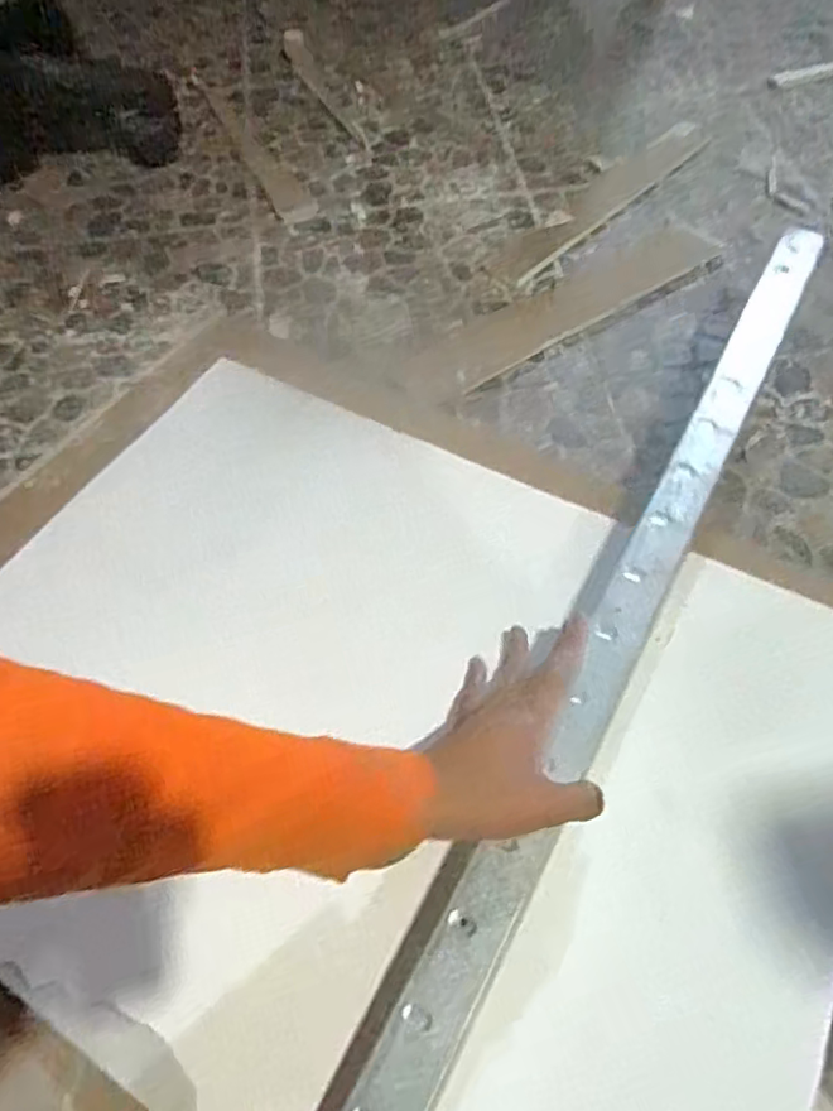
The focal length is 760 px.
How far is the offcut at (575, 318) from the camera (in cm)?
80.4
